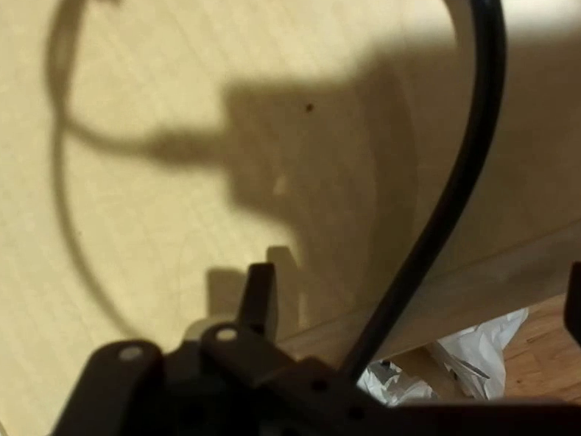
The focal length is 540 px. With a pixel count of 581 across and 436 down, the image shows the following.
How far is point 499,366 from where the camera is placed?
2.809 feet

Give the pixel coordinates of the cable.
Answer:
(487,98)

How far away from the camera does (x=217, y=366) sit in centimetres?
10.8

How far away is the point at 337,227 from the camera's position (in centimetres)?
18.2

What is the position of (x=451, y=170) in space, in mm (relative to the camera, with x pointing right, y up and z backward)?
(51, 15, -167)

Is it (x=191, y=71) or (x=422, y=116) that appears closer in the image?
(x=422, y=116)

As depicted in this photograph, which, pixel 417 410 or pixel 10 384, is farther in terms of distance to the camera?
pixel 10 384

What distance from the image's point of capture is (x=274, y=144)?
183 mm

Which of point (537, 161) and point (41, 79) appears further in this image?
point (41, 79)

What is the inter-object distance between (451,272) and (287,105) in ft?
0.25

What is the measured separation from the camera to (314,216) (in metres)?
0.18

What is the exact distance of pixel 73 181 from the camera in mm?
209

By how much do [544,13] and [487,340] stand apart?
764 mm

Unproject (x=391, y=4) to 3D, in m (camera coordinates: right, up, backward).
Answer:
(0.031, 0.065, -0.164)

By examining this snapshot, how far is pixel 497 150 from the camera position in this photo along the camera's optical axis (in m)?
0.16

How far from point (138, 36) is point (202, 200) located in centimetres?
6.0

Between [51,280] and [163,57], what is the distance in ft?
0.33

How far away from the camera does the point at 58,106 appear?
0.20 m
